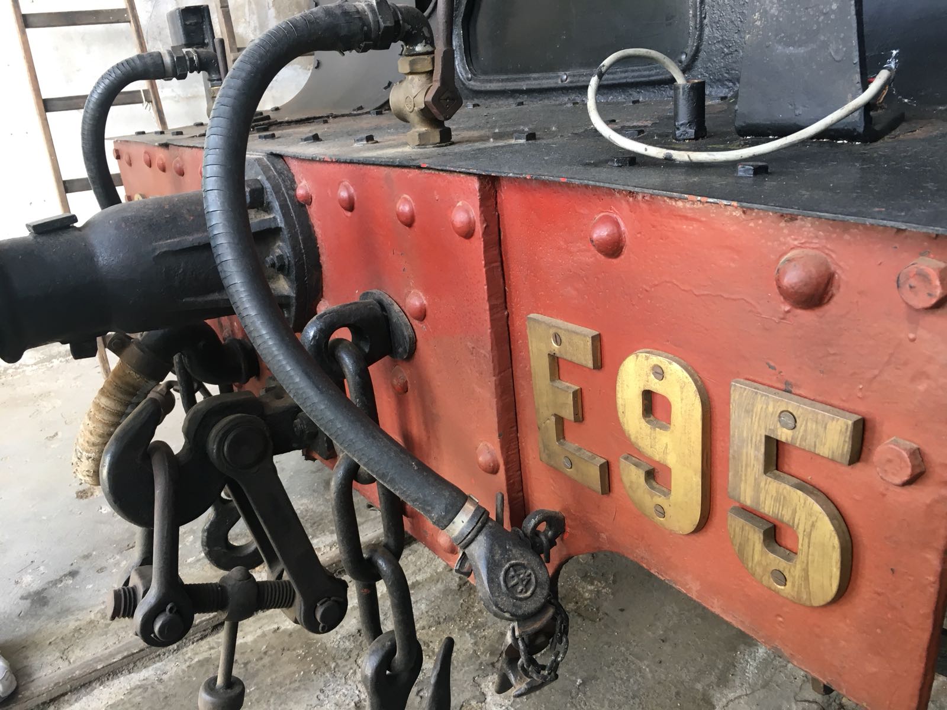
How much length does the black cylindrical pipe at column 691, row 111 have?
55mm.
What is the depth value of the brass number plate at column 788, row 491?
755mm.
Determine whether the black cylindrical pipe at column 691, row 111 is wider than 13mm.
Yes.
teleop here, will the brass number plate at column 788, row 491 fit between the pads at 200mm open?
Yes.
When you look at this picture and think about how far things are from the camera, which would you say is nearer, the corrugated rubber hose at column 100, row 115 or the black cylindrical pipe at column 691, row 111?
The black cylindrical pipe.
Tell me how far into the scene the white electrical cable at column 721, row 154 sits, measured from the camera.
778mm.
